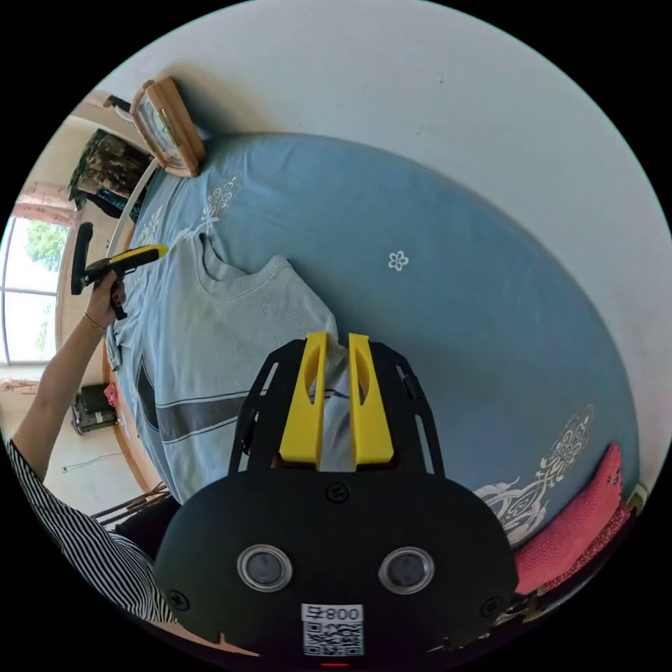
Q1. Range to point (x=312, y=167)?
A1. ~24.1 cm

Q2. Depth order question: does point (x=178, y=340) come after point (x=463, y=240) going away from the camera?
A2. yep

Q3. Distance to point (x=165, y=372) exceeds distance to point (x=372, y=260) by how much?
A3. ~12.8 cm

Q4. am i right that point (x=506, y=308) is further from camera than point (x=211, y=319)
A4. nope

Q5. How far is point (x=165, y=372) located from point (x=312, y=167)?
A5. ~52.0 cm

